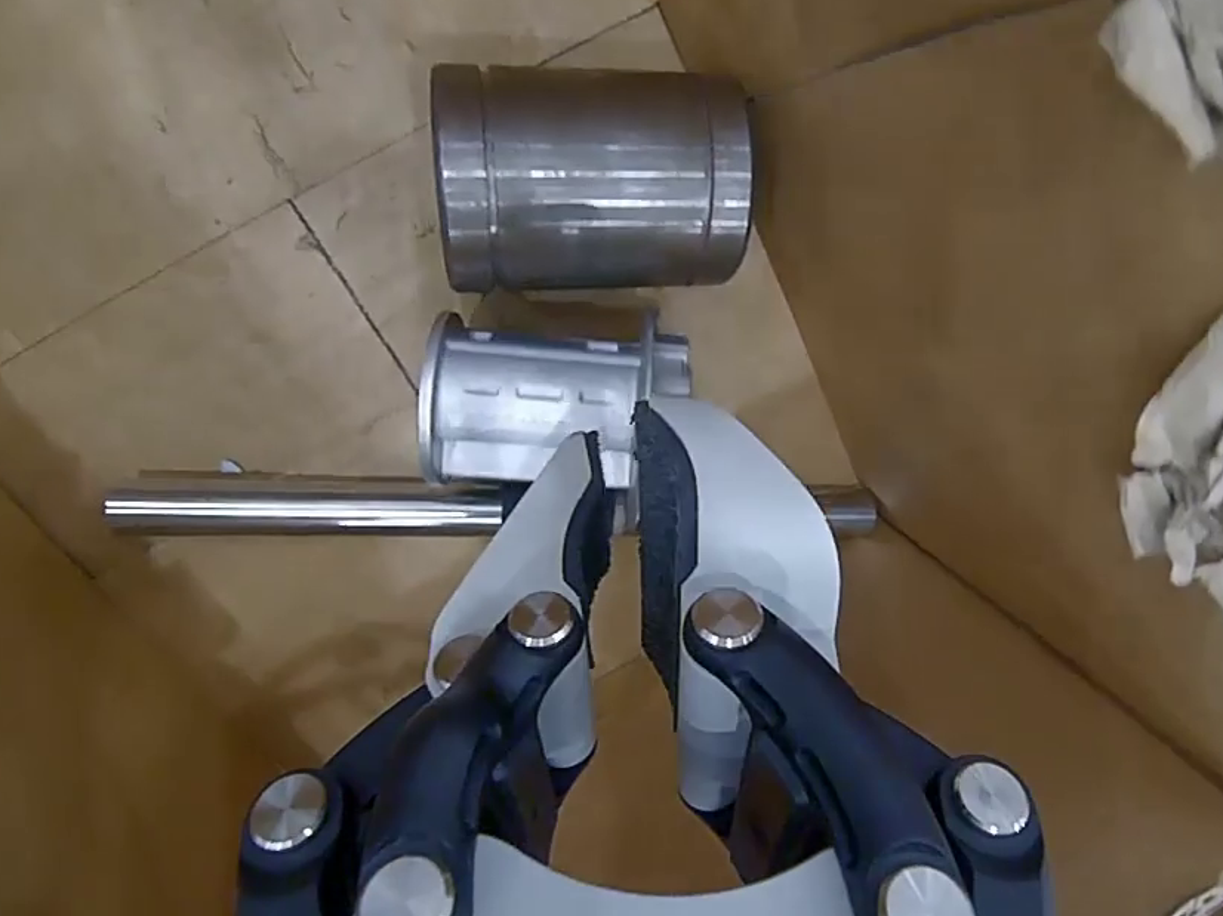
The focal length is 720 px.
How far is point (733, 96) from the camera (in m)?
0.163
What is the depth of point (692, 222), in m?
0.160
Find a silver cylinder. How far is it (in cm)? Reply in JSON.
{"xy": [575, 179], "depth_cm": 15.2}
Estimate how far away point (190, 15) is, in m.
0.160
